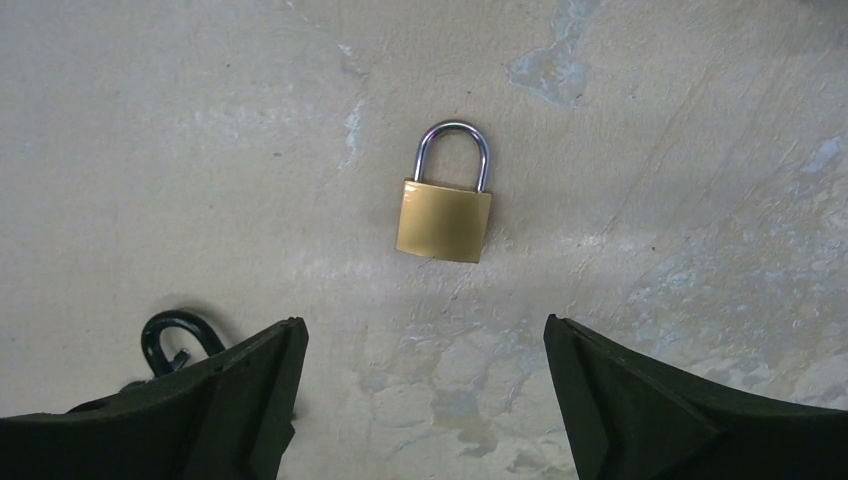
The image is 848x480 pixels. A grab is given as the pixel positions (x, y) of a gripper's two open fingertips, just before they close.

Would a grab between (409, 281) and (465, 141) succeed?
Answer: Yes

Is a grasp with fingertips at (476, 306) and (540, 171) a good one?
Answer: No

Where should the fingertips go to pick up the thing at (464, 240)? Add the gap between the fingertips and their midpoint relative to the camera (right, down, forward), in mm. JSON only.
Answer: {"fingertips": [[377, 205], [510, 229]], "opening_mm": 58, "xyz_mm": [5, -12, 187]}

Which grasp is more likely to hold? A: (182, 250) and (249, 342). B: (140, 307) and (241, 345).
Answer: B

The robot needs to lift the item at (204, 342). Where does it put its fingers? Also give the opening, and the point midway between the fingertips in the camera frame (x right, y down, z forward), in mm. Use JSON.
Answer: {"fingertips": [[149, 290], [197, 348]], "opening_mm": 37, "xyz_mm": [-130, 38, 217]}

